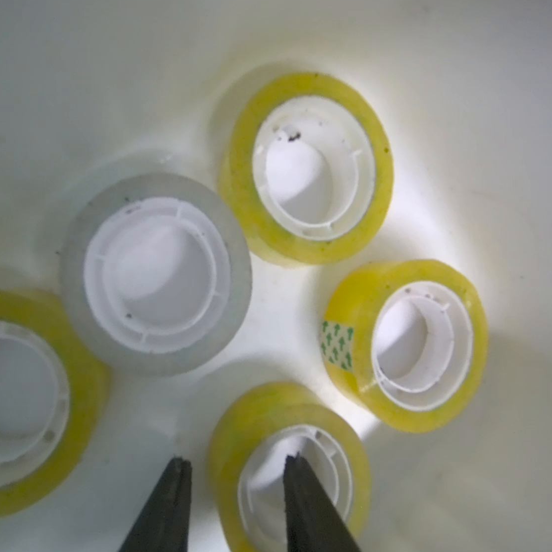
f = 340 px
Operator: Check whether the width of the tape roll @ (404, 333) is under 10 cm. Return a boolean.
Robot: true
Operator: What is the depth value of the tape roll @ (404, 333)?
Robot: approximately 11.7 cm
